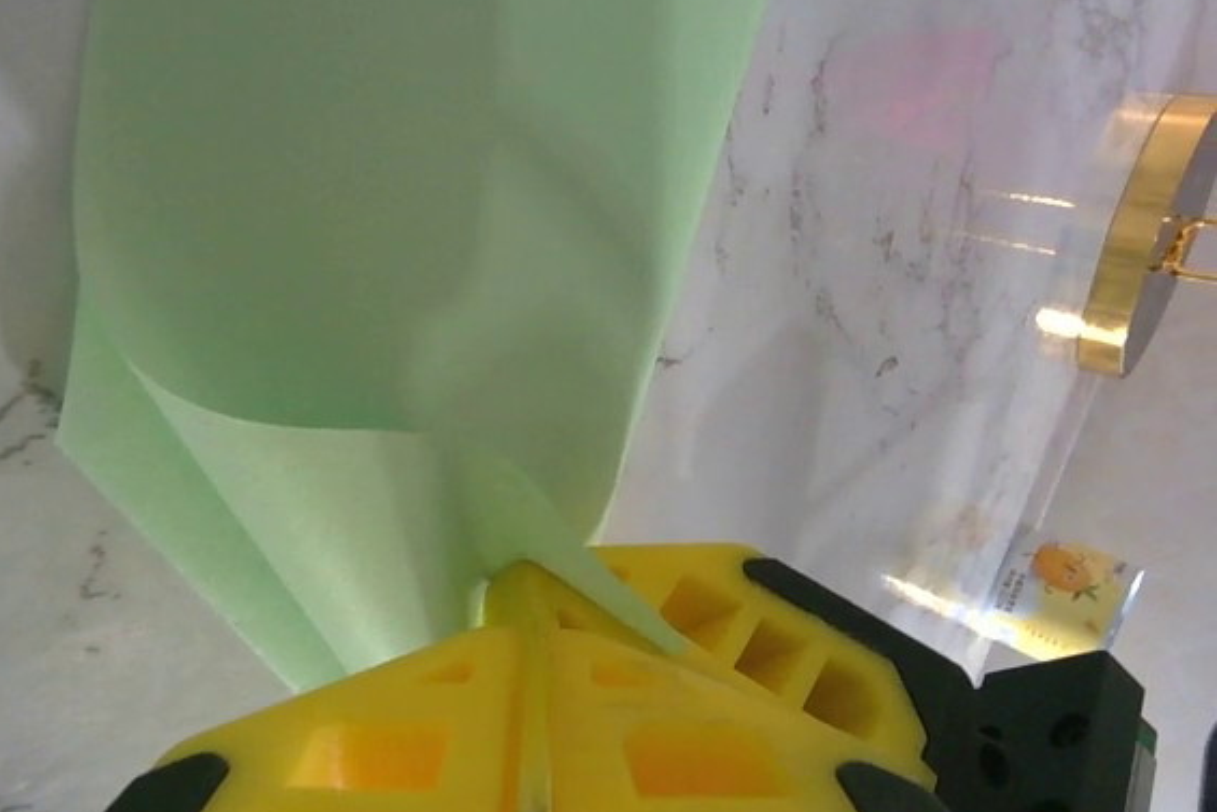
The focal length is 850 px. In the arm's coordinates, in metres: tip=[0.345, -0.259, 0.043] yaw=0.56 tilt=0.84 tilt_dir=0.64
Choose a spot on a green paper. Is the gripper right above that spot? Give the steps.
Green paper: at (401, 134)
Going straight down, the gripper lands at: (380, 571)
Offset right in the image ≈ 0.010 m
Offset up in the image ≈ 0.054 m
Image right, in the arm's axes = (cos(yaw), sin(yaw)) = (cos(0.56), sin(0.56)) = (0.847, 0.531)
Image up, in the arm's axes = (-sin(yaw), cos(yaw)) = (-0.531, 0.847)
Move = offset right * image right + offset up * image up = 0.010 * (0.847, 0.531) + 0.054 * (-0.531, 0.847) = (-0.020, 0.051) m
Target = tip + move = (0.345, -0.259) + (-0.020, 0.051) = (0.325, -0.208) m
Distance to move = sqrt((-0.020)^2 + 0.051^2) = 0.055 m
Lined up (within 0.02 m)? 0.055 >= 0.02, so no
